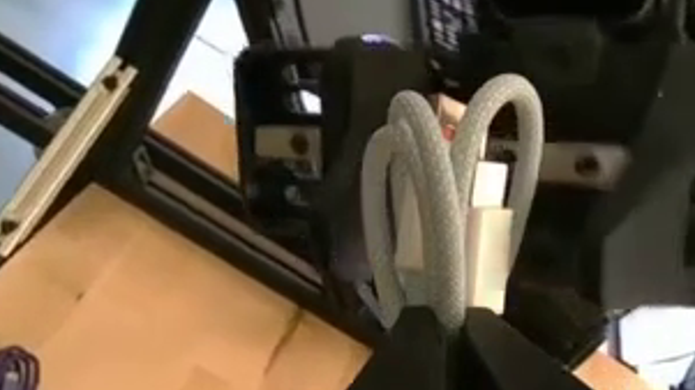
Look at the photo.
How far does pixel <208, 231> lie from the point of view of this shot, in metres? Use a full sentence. The distance from the camera to pixel <208, 231> is 0.602 m.
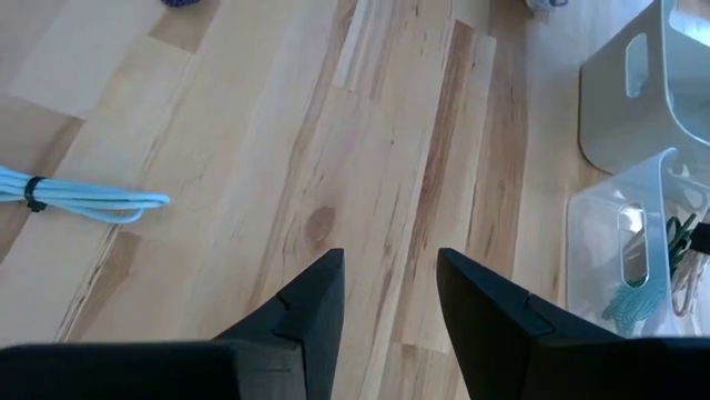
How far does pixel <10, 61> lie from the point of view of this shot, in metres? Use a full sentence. The distance from the camera to pixel <10, 61> is 0.214 m.
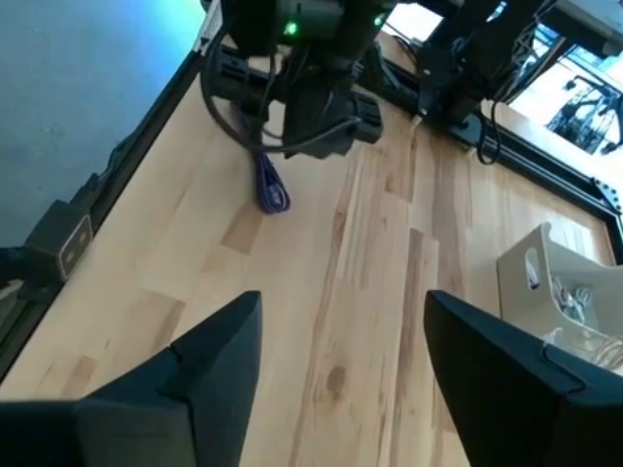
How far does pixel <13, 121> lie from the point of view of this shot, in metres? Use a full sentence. The distance from the camera to pixel <13, 121> is 1.332 m.
